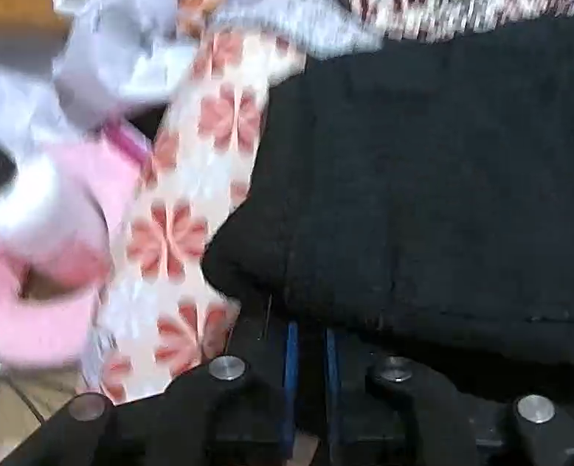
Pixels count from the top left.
More than 9 centimetres between the camera and pixel (x=562, y=78)? True or false?
true

What's the distance to pixel (x=395, y=161) from the camera position, in centimetres? Just the number.
17.0

Checking: how far is pixel (x=132, y=264) from my camera right now, in centimetres? Just the number.
20.8

Is it pixel (x=489, y=14) or pixel (x=42, y=39) that's farther from the camera?
pixel (x=42, y=39)

From this vantage point, how far off is pixel (x=43, y=385), in centimetres? Just the number.
31.4

camera to pixel (x=571, y=400) distance pls
[centimetres] Just the number.
11.7

